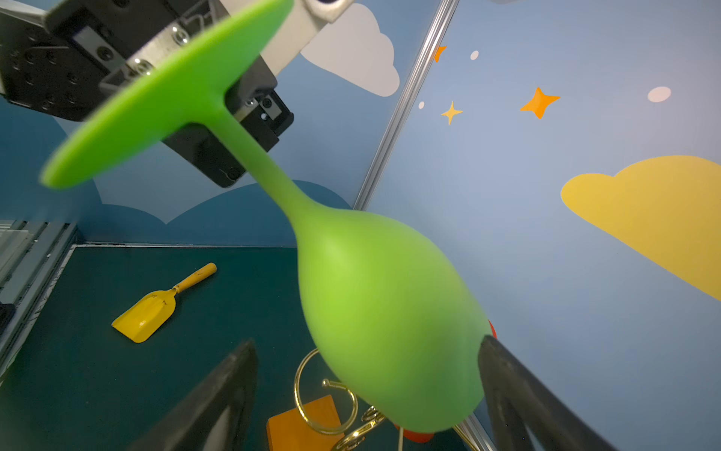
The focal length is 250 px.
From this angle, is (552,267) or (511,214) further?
(511,214)

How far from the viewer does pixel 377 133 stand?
83.7cm

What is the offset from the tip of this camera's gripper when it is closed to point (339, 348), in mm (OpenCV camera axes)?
(-10, 2, 8)

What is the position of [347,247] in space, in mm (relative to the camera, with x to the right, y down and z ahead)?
(-6, 14, 104)

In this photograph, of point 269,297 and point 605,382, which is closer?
point 605,382

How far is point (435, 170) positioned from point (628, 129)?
0.37 m

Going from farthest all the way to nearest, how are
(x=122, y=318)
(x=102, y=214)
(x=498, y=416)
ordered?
(x=102, y=214)
(x=122, y=318)
(x=498, y=416)

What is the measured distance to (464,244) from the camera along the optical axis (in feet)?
2.00

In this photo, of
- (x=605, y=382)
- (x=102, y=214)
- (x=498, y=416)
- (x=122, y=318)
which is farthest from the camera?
(x=102, y=214)

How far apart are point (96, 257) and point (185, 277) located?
184mm

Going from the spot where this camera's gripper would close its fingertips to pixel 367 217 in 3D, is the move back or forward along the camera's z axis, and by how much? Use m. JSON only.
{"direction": "forward", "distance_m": 0.023}

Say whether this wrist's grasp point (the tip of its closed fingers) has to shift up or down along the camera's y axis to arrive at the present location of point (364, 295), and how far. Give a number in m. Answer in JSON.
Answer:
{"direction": "up", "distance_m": 0.020}

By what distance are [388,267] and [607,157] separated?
510mm

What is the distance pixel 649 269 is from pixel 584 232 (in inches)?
3.43

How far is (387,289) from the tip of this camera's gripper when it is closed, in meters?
0.02

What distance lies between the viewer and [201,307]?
22.34 inches

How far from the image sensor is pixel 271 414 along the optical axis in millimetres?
455

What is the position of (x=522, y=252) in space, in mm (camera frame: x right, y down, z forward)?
(320, 76, 504)

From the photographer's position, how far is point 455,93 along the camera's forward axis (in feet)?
2.19

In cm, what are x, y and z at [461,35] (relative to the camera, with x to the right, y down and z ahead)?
(26.4, -43.5, 66.9)

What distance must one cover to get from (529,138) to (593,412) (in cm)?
44.9

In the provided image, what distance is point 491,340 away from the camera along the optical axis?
0.09 meters

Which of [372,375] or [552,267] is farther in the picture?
[552,267]

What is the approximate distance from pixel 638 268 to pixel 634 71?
0.938ft

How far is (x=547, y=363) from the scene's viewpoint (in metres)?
0.45

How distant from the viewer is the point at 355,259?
10.2 cm

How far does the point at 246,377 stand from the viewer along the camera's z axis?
8.9 cm
